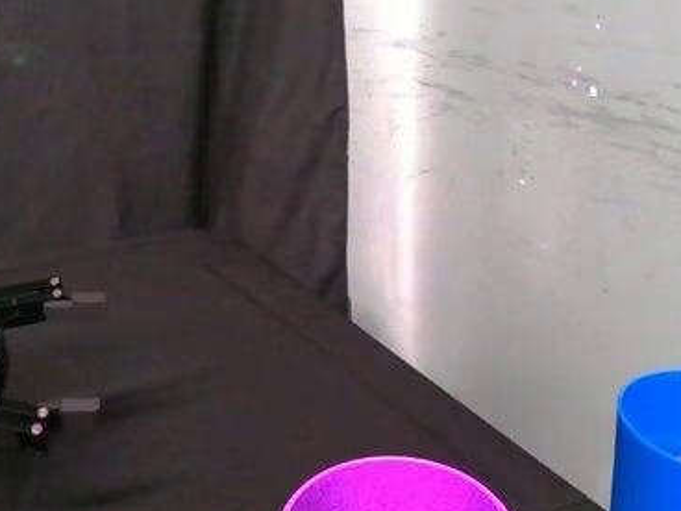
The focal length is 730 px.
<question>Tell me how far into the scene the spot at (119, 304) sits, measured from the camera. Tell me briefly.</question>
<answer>68.7cm from the camera.</answer>
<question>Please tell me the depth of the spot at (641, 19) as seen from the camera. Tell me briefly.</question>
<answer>That's 67.3cm.</answer>
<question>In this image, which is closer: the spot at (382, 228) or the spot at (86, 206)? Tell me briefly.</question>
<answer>The spot at (86, 206) is closer to the camera.</answer>
